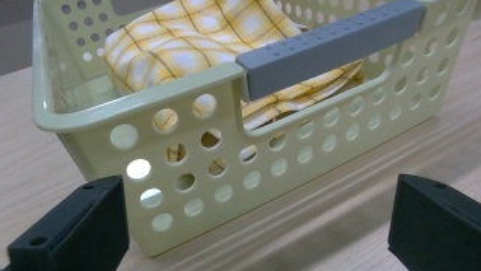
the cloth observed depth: 293 millimeters
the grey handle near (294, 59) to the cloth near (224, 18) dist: 209 millimeters
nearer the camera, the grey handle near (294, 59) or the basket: the grey handle
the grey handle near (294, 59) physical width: 15 millimeters
